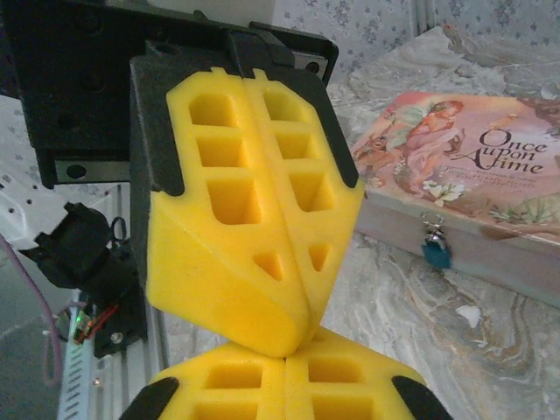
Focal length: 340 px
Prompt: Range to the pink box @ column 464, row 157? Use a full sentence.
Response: Along the camera's viewing axis, the pink box @ column 464, row 157 is 32.6 centimetres out.

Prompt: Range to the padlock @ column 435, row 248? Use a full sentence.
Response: Along the camera's viewing axis, the padlock @ column 435, row 248 is 32.3 centimetres out.

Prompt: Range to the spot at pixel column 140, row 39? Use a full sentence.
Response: Along the camera's viewing axis, the spot at pixel column 140, row 39 is 9.6 centimetres out.

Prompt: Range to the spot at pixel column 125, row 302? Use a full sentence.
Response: Along the camera's viewing axis, the spot at pixel column 125, row 302 is 46.2 centimetres out.

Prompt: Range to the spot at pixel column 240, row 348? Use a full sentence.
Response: Along the camera's viewing axis, the spot at pixel column 240, row 348 is 7.5 centimetres out.

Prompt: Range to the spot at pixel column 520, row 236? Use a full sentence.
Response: Along the camera's viewing axis, the spot at pixel column 520, row 236 is 25.3 centimetres out.

